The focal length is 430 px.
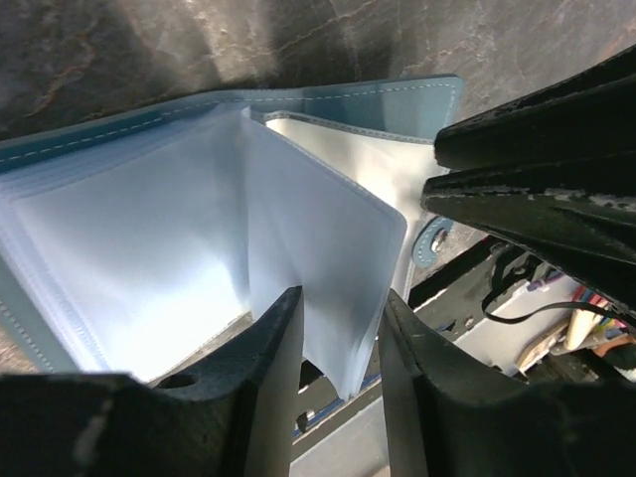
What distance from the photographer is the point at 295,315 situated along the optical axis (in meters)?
0.12

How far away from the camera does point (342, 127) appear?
0.14 meters

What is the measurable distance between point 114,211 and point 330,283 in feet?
0.21

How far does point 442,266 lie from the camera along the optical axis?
0.29m

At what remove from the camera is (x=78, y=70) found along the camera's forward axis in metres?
0.11

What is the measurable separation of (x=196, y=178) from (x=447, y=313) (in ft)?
0.89

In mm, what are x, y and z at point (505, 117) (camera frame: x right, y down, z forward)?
(45, -29, 101)

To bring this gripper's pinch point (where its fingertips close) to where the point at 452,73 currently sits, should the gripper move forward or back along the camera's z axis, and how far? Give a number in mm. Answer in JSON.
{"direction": "forward", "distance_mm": 23}

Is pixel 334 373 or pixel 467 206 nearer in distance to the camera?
pixel 467 206

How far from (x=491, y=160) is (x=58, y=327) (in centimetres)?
13.6

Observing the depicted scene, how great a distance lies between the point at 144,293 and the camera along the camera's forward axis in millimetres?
147

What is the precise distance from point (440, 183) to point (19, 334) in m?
0.14

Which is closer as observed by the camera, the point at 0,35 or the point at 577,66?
the point at 0,35

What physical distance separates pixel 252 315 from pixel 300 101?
9.2cm

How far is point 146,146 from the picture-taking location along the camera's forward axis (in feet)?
0.40

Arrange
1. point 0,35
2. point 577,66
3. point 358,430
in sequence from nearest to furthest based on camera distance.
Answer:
1. point 0,35
2. point 577,66
3. point 358,430

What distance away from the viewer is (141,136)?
12.1 centimetres

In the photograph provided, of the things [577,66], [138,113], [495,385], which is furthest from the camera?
[577,66]

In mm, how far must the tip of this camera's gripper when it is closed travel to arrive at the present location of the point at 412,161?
57

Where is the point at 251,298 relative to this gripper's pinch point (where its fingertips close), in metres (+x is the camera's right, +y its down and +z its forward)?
(-0.035, 0.006, 0.030)

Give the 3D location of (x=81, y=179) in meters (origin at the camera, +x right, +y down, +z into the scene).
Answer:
(-0.061, -0.015, 0.115)

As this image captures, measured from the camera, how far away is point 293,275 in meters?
0.14

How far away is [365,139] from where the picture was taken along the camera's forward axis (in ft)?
0.48

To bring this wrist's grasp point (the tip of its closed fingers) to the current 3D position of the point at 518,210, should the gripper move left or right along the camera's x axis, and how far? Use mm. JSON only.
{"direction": "right", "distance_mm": 40}

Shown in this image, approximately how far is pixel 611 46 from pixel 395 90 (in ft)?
0.51

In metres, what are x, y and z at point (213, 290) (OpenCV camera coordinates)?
(-0.040, 0.020, 0.168)

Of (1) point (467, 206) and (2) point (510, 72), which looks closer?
(1) point (467, 206)
